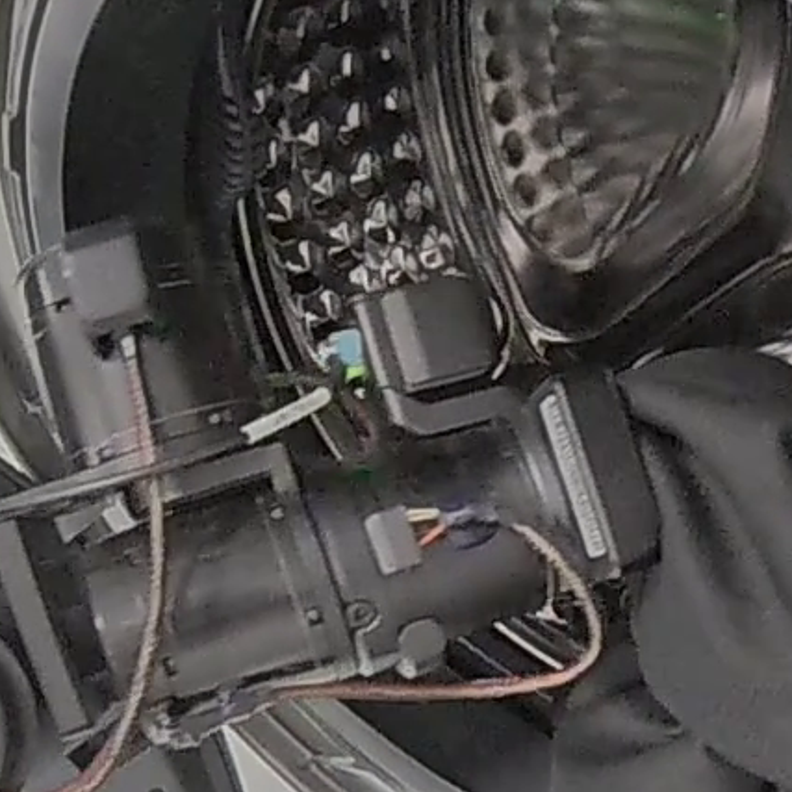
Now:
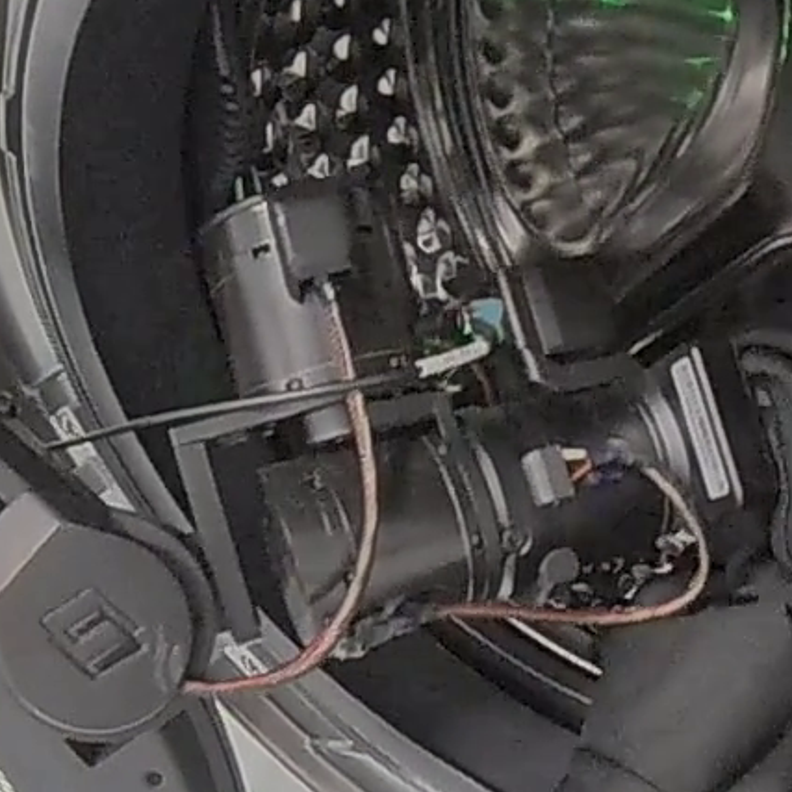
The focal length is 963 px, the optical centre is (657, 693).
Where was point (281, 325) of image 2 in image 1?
moved
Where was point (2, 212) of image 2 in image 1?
[4, 228]
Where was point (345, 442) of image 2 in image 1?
moved
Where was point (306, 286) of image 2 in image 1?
moved
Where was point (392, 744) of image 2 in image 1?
[390, 759]
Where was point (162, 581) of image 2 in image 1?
moved
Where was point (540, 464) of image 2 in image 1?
moved
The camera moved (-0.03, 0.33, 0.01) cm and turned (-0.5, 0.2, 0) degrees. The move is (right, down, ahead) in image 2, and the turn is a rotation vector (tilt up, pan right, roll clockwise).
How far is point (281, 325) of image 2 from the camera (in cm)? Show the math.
In image 1: it moved, so can't triangulate
Depth ~ 22.4 cm
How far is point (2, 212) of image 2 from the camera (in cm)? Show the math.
In image 1: (4, 228)
Lens distortion: too large to triangulate
Depth ~ 23.9 cm
